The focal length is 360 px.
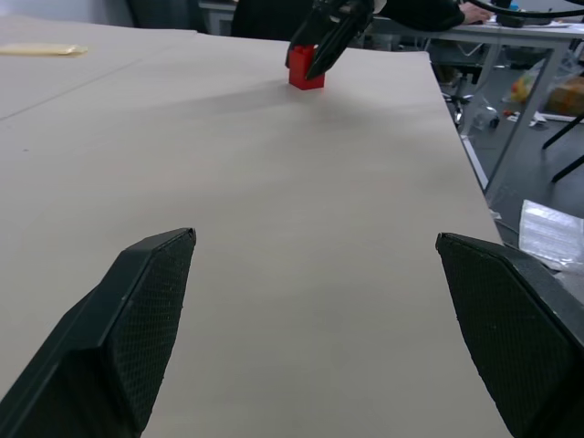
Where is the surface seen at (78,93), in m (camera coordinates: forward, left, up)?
(0.388, 0.234, 0.139)

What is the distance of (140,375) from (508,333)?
71 mm

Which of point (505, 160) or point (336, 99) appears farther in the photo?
point (505, 160)

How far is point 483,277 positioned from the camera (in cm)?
7.9

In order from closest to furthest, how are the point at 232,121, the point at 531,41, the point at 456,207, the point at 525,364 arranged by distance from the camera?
1. the point at 525,364
2. the point at 456,207
3. the point at 232,121
4. the point at 531,41

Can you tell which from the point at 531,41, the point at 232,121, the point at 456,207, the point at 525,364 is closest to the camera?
the point at 525,364

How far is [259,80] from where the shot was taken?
1.455ft

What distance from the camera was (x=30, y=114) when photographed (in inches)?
13.17

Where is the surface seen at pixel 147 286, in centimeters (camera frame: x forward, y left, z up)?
(6.9, 2.8, -1.3)

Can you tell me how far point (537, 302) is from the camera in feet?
0.209

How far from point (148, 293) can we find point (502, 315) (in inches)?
2.77

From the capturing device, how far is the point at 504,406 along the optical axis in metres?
0.070

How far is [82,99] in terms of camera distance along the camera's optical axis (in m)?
0.372

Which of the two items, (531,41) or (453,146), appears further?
(531,41)

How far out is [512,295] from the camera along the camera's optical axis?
6.9 cm

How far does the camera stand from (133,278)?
6.7cm

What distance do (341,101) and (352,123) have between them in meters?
0.061

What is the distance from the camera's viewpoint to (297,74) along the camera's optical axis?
16.15 inches

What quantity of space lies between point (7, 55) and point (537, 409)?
28.27 inches

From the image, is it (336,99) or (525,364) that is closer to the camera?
(525,364)

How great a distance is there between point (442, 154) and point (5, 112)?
1.322 feet

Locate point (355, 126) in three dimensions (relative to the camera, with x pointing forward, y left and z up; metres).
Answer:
(0.334, -0.059, 0.088)
